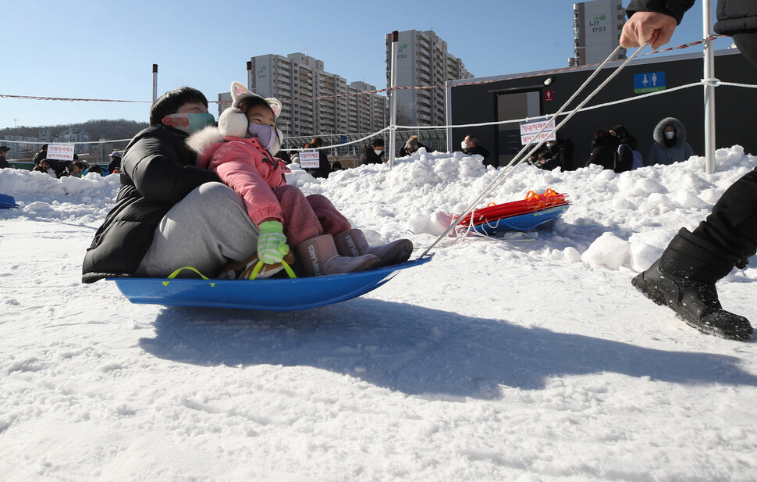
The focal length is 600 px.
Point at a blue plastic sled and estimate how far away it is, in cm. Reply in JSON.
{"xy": [257, 290], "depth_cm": 158.9}
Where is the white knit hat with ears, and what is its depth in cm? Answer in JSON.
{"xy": [246, 93], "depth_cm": 198.3}
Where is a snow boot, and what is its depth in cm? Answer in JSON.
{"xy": [694, 285], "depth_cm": 165.9}
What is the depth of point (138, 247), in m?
1.647
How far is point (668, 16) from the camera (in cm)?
160.6
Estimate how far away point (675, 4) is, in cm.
160.7
